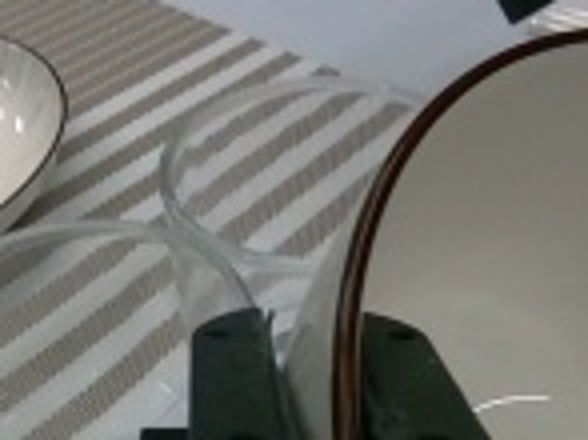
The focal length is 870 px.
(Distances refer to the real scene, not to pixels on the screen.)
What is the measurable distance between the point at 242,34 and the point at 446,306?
0.292 metres

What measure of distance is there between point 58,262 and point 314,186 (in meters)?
0.159

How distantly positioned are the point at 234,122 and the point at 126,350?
0.133 m

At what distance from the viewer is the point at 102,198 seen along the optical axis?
1.094 feet

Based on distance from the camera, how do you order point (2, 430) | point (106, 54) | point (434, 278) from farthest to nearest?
point (106, 54) > point (2, 430) > point (434, 278)

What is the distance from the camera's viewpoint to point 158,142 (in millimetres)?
364

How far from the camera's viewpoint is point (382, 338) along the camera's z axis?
3.91 inches

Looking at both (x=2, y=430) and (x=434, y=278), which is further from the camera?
(x=2, y=430)

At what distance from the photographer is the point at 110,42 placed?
0.435 meters

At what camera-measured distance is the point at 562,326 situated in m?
0.178

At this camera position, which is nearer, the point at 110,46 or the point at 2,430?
the point at 2,430

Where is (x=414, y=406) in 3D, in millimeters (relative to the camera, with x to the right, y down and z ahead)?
(12, 18, 84)

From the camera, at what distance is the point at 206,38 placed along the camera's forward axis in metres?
0.433

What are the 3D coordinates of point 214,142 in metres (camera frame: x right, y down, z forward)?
(-0.033, -0.031, 0.362)

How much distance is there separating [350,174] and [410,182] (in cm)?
20.1

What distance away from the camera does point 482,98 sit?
5.41 inches

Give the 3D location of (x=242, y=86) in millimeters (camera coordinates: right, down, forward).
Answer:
(-24, -59, 397)

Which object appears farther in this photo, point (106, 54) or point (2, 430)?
point (106, 54)

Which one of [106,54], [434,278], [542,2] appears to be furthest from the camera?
[106,54]

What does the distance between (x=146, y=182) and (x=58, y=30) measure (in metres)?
0.146

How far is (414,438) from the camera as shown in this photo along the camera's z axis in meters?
0.077

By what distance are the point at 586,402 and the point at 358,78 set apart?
24.3 cm

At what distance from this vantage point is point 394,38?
42.7 cm
